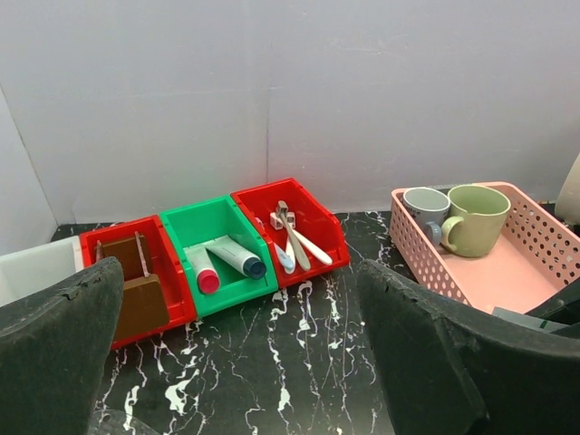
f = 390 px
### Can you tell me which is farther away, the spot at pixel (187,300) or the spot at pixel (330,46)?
the spot at pixel (330,46)

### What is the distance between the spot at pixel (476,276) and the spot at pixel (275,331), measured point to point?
32.0 cm

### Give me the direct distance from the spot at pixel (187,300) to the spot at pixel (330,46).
42.4 cm

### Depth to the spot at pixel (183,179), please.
68.4 cm

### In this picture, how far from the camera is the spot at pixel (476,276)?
62.2 cm

